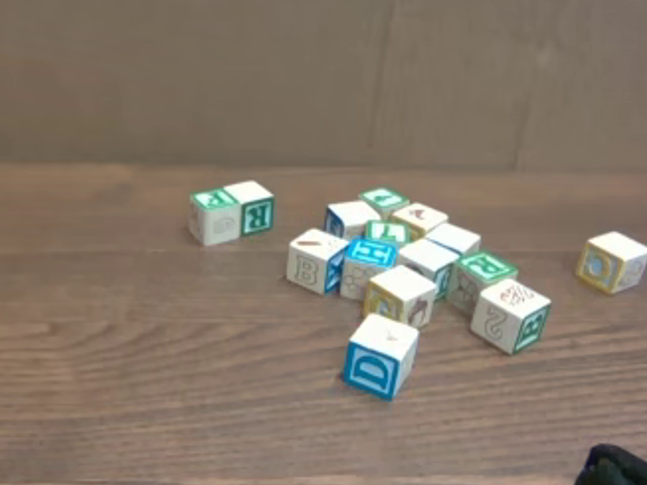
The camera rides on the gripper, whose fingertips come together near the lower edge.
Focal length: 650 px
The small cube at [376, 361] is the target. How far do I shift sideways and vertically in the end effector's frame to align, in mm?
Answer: right 77 / down 130
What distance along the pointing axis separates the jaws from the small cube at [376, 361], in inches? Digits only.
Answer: 8.3
